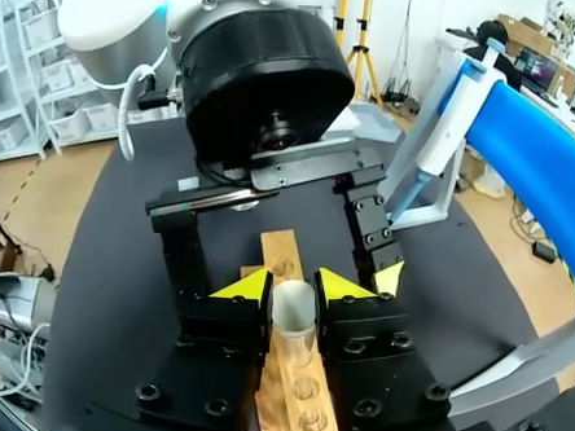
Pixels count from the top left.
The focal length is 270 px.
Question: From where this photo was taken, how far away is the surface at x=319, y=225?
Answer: Approximately 40.9 centimetres.

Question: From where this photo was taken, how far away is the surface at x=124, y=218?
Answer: Approximately 40.7 centimetres.

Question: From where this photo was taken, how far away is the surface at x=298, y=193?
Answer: Approximately 45.4 centimetres.

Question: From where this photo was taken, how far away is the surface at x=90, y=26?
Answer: Approximately 13.5 centimetres.

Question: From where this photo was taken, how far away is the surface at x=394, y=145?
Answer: Approximately 54.4 centimetres.

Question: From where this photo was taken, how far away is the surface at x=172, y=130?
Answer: Approximately 58.4 centimetres.

